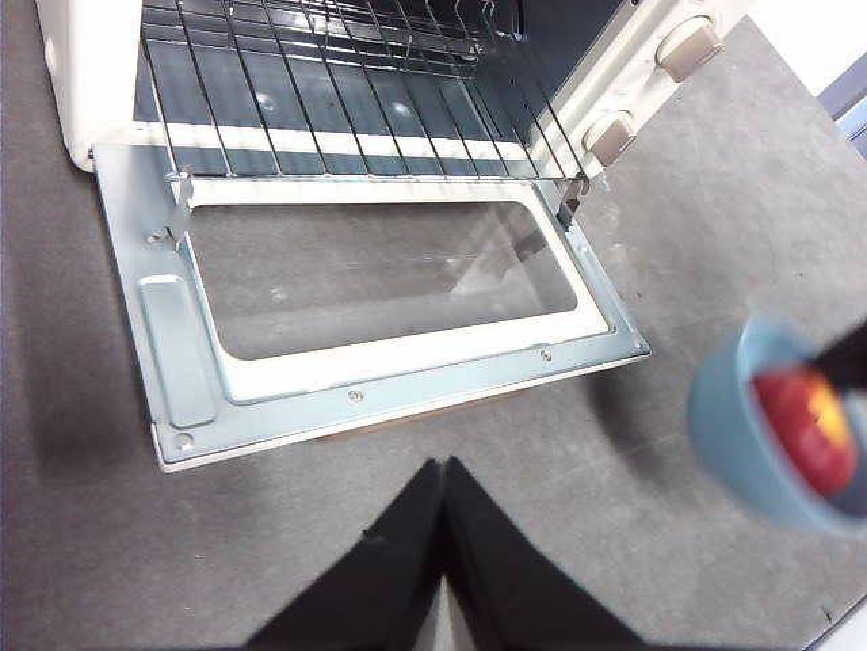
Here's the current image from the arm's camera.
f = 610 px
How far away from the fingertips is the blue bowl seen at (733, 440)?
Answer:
about 240mm
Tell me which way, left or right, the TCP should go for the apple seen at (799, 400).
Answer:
right
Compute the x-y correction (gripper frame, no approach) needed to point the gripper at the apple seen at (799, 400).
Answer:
187mm right; 80mm down
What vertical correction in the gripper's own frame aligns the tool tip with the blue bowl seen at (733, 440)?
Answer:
92mm down
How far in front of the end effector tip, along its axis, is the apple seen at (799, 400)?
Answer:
about 187mm
